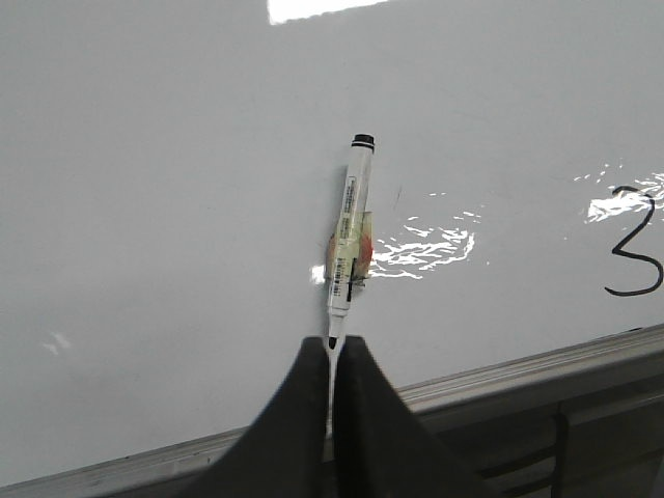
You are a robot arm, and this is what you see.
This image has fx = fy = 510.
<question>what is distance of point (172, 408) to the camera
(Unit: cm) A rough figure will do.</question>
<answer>32 cm</answer>
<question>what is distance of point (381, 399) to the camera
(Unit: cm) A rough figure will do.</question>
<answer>9 cm</answer>
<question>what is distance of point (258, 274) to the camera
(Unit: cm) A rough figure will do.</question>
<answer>33 cm</answer>
